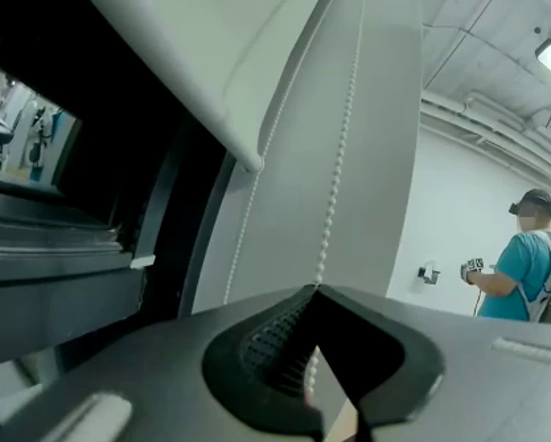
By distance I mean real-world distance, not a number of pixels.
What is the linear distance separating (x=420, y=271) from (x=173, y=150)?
2167mm

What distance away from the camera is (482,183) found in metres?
1.522

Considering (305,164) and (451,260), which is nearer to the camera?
(305,164)

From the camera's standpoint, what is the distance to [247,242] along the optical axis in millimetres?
241

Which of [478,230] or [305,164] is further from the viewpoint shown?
[478,230]

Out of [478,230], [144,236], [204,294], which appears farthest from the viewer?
[478,230]

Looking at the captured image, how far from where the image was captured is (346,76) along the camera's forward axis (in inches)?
8.86

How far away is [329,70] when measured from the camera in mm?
231

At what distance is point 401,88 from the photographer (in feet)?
0.694

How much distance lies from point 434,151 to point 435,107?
52.3 cm

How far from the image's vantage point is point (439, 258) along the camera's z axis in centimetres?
161.2

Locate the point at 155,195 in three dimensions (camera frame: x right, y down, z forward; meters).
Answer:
(-0.123, -0.023, 0.194)

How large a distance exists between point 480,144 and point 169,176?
2898 millimetres

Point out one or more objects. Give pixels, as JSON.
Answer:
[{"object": "blue shirt", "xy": [529, 265]}, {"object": "bead chain", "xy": [341, 146]}]

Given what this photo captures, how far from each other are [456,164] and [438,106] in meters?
0.764

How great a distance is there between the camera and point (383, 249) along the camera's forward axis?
0.210 m

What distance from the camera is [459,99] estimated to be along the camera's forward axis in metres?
1.242

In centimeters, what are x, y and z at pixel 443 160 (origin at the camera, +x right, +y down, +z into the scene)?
(180.8, -61.5, 162.0)
